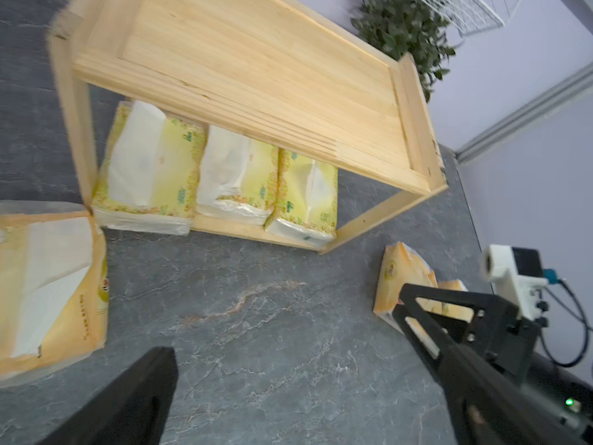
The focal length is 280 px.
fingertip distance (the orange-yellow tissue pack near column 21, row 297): 28.1 centimeters
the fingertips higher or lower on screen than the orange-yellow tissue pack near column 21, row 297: lower
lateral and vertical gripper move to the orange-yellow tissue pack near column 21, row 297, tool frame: left 23.9 centimeters, then down 8.9 centimeters
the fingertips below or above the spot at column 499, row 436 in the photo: above
